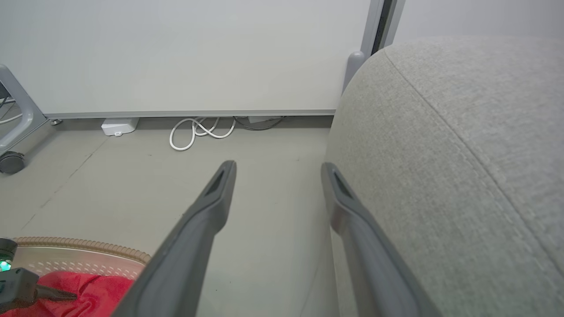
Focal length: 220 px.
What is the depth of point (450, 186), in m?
0.116
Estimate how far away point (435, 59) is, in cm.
19.2
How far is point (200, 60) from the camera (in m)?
0.536
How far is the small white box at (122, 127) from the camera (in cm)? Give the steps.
True size ≈ 10.3 cm
Opposite edges: (101, 127), (135, 127)
Apparent size = 135 - 101 = 34 px
Depth = focal length × true size / apparent size = 220 × 10.3 / 34 = 66.6 cm
